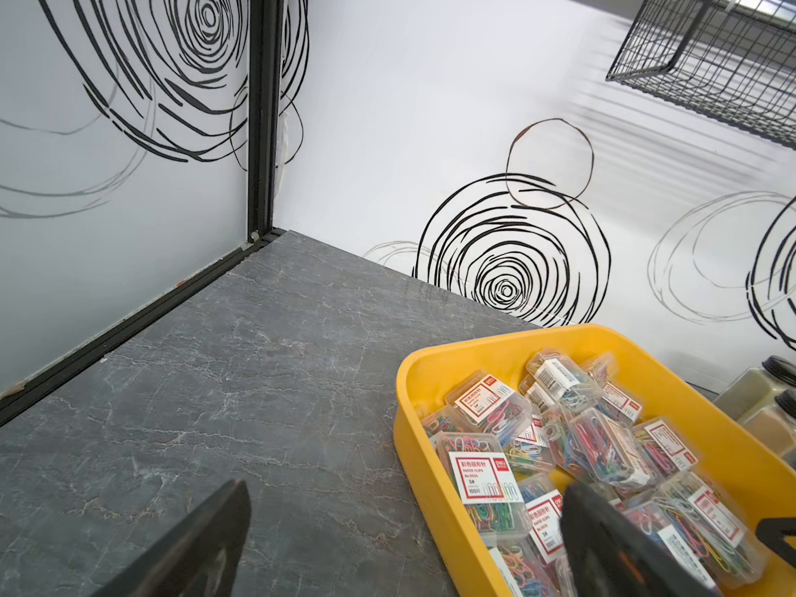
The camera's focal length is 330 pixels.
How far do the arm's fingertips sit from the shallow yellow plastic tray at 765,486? 44.6 cm.
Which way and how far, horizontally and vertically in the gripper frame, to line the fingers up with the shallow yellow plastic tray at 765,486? Right 35.9 cm, then down 21.5 cm.
